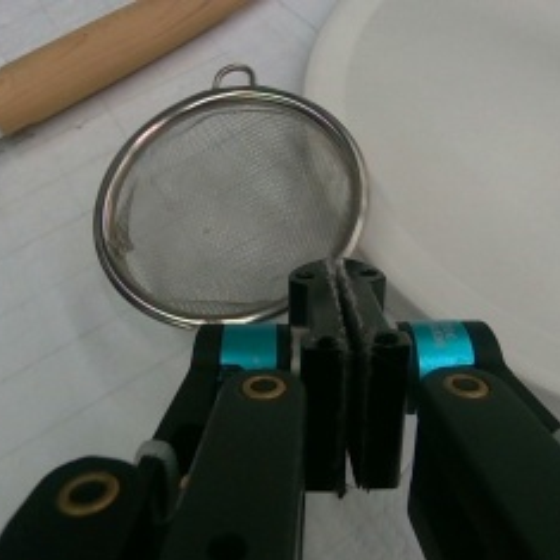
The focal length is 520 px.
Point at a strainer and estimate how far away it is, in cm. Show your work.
Position in the image: (232, 201)
Edge pixels: (124, 296), (329, 115)
Size in pixels = √((329 - 124)² + (296 - 115)²) = 273 px
True size ≈ 7.7 cm
Depth = focal length · true size / size in pixels = 520 · 7.7 / 273 = 14.7 cm
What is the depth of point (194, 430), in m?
0.073
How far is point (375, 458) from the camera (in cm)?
8.0
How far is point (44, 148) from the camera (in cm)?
17.8
